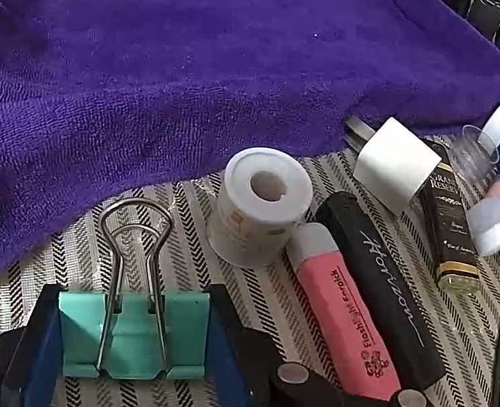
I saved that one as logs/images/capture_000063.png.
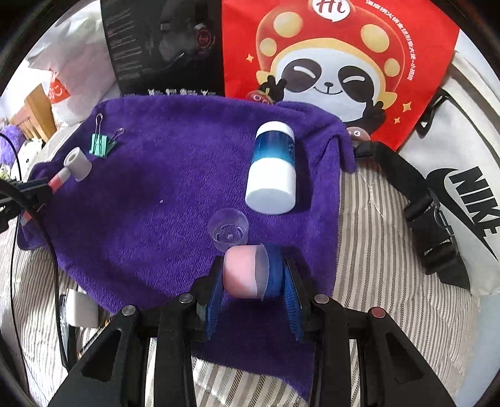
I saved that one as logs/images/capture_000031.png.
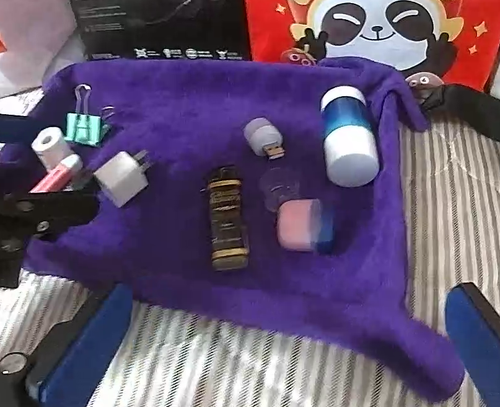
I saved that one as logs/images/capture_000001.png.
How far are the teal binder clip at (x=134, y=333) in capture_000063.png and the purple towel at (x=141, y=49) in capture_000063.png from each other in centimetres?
About 15.1 cm
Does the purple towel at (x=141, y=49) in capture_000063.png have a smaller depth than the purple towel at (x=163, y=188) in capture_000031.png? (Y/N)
N
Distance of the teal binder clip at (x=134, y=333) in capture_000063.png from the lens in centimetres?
About 10.4 cm
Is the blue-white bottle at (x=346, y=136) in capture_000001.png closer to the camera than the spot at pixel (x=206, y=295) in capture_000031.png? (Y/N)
N
